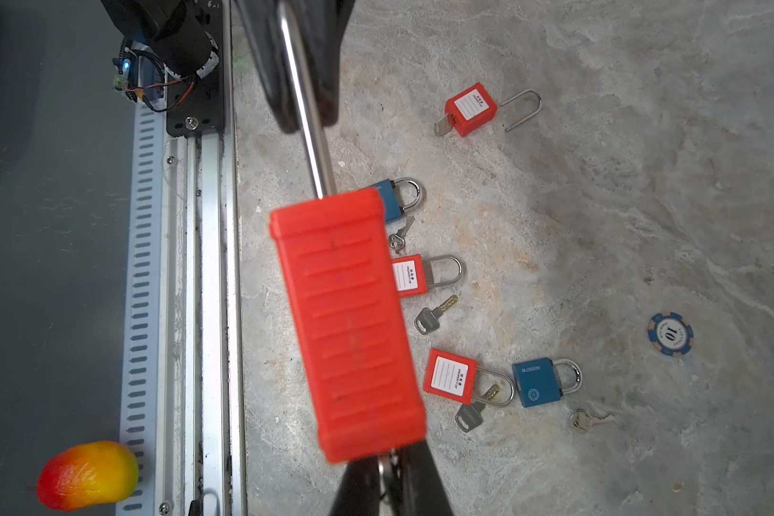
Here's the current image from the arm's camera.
Given the poker chip and the key, the farther one from the lens is the poker chip.
The poker chip is roughly 0.043 m across.
